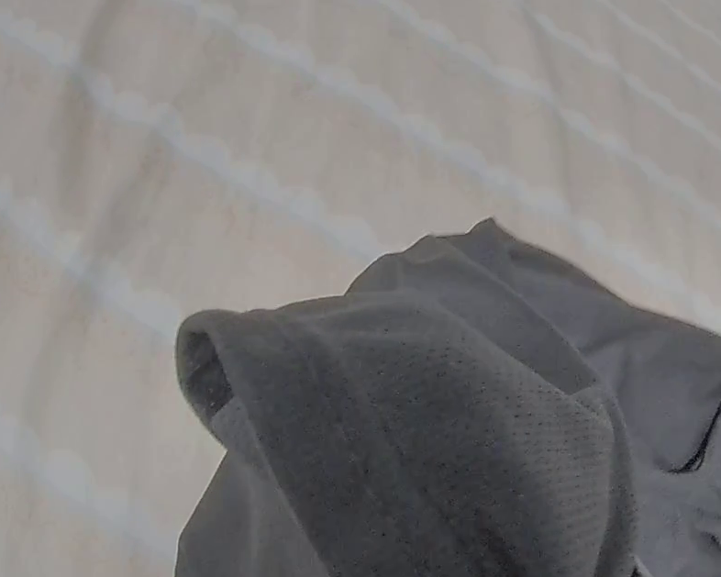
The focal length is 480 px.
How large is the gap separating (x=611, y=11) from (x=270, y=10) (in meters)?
0.27

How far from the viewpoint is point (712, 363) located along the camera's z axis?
0.21 metres

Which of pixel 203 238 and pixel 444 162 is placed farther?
pixel 444 162

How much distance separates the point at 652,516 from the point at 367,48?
0.30 meters

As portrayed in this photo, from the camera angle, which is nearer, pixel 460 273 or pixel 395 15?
pixel 460 273

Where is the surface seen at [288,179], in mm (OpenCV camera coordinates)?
(-36, -53, 241)

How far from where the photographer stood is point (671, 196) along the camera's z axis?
0.27m

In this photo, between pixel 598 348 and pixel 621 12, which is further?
pixel 621 12

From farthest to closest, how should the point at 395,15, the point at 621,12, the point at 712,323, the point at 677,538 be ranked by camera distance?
the point at 621,12 > the point at 395,15 > the point at 712,323 > the point at 677,538

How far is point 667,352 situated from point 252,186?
0.23 metres

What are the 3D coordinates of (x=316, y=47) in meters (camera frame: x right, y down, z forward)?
(-0.033, -0.139, 0.272)

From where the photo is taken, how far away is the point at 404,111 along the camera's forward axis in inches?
10.35

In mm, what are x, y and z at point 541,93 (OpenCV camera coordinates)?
(110, -129, 280)

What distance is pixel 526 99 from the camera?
276 mm

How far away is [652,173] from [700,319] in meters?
0.11

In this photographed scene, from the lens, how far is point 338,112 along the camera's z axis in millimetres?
258

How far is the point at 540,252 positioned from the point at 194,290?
16.5 cm

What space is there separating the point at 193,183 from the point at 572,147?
215mm

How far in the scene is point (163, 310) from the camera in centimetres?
21.3

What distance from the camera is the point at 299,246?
229 millimetres

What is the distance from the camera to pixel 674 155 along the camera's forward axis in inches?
10.98

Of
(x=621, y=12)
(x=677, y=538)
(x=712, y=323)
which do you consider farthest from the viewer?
(x=621, y=12)

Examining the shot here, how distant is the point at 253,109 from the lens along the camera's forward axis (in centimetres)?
25.4
